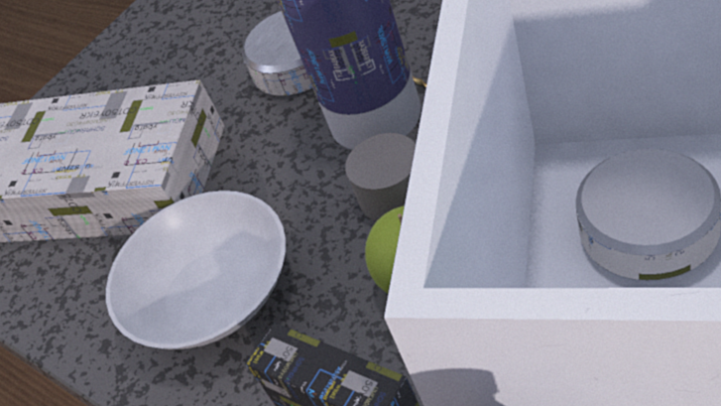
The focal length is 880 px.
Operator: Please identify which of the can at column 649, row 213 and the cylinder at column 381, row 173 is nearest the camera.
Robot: The can
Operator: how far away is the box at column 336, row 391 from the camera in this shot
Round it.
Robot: Approx. 48 centimeters
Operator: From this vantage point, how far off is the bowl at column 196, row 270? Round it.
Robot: Approx. 65 centimeters
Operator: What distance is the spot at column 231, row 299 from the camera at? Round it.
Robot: Approx. 63 centimeters
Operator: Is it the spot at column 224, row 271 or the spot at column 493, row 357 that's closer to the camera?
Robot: The spot at column 493, row 357
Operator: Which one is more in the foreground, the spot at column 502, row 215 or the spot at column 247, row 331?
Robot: The spot at column 502, row 215
